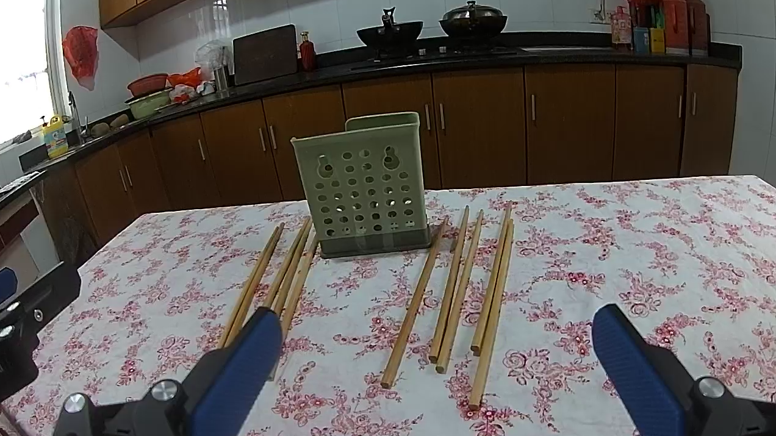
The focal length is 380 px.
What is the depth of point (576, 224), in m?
0.44
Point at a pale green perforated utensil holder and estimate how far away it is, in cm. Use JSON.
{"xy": [363, 174], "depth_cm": 38.2}
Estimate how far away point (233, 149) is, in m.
1.59
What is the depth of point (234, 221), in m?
0.53
